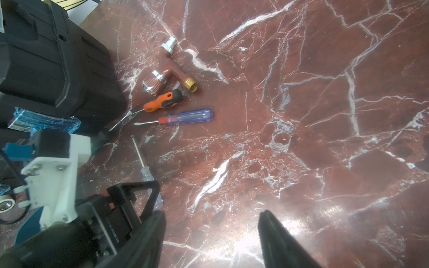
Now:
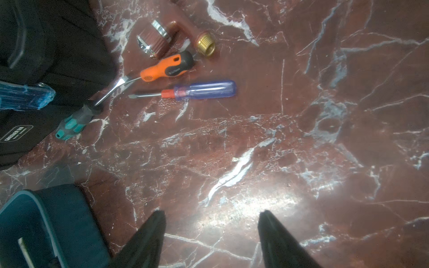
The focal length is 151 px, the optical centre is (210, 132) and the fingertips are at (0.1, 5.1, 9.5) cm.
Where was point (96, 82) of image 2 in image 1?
[110, 114]
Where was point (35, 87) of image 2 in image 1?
[68, 119]
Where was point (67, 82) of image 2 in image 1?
[90, 115]
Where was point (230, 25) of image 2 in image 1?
[208, 70]
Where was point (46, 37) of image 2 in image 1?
[81, 86]
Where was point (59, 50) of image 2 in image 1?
[88, 93]
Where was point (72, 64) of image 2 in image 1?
[95, 102]
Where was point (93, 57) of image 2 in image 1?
[110, 96]
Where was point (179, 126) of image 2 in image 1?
[172, 145]
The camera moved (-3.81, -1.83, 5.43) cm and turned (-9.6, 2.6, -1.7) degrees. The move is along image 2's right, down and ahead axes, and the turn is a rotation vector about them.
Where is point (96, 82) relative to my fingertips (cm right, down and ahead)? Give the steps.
In image 1: (110, 114)
Lens distortion: small
Corrected for the turn = (110, 114) rotated by (9.6, -2.6, 1.7) degrees = (97, 83)
Disparity in x = 97 - 96 = 1 px, too small to triangulate
Depth ≈ 23.8 cm
Right of the camera ≈ -18.1 cm
Down from the camera ≈ -7.3 cm
Offset = (right, down, depth) - fingertips = (-18.1, -7.3, 23.8) - (0.1, 5.1, 9.5) = (-18.2, -12.4, 14.3) cm
Between the fingers? no
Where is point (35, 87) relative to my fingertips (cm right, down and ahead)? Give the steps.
In image 1: (68, 119)
Lens distortion: small, but non-square pixels can throw off triangulation
Depth ≈ 18.1 cm
Right of the camera ≈ -21.1 cm
Down from the camera ≈ -5.0 cm
Offset = (right, down, depth) - fingertips = (-21.1, -5.0, 18.1) - (0.1, 5.1, 9.5) = (-21.2, -10.1, 8.6) cm
Between the fingers? no
